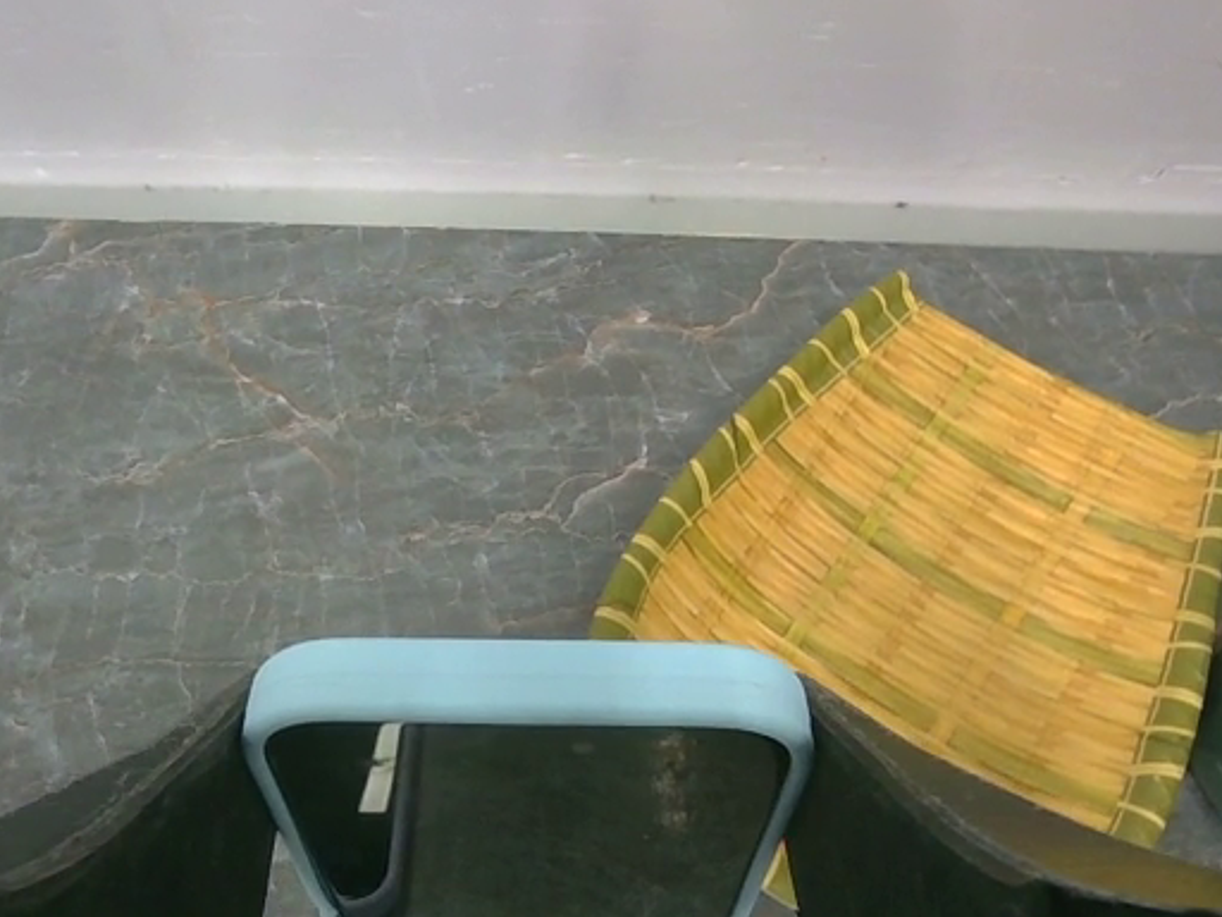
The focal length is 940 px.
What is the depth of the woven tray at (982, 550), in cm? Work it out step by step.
Real span ≈ 16.1 cm
Edge pixels: (709, 439), (1212, 635)
Span in pixels = √((1212 - 709)² + (635 - 439)²) = 540 px
Depth = focal length × real span / span in pixels = 940 × 16.1 / 540 = 28.0 cm
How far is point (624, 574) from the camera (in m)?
0.285
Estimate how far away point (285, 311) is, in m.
0.369
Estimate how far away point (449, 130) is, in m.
0.385
